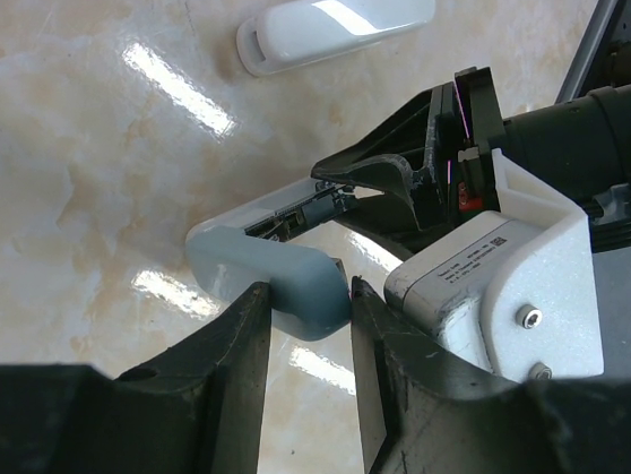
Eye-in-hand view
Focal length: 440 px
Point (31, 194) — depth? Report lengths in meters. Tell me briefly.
The camera is separated from point (31, 194) by 0.187 meters.
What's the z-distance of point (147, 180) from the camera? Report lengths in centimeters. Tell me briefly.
Measured from the camera, point (147, 180) is 21.6 centimeters away.
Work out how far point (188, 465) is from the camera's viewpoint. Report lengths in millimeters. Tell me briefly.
In camera coordinates, point (188, 465) has a depth of 60 millimeters.
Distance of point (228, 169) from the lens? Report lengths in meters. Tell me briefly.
In this image, the depth of point (228, 169) is roughly 0.241 meters.
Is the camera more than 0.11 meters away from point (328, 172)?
Yes.
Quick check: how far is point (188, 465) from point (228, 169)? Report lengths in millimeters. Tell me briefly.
Point (188, 465) and point (228, 169) are 196 millimeters apart.
